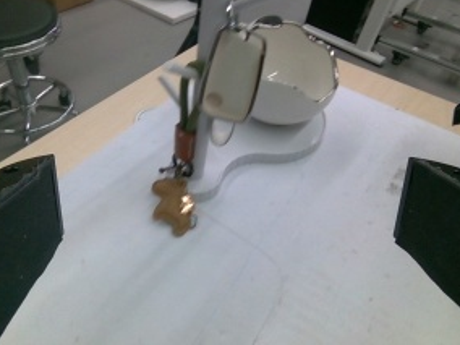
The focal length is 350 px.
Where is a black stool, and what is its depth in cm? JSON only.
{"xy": [2, 28], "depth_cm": 95.2}
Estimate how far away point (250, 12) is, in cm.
221.4
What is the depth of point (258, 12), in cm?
223.0
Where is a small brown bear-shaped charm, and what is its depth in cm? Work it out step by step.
Pixel: (174, 209)
Edge pixels: (173, 178), (173, 234)
Apparent size = 234 − 178 = 56 px
True size ≈ 5.3 cm
Depth = focal length × true size ÷ apparent size = 350 × 5.3 ÷ 56 = 33.1 cm
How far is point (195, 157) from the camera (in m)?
0.34
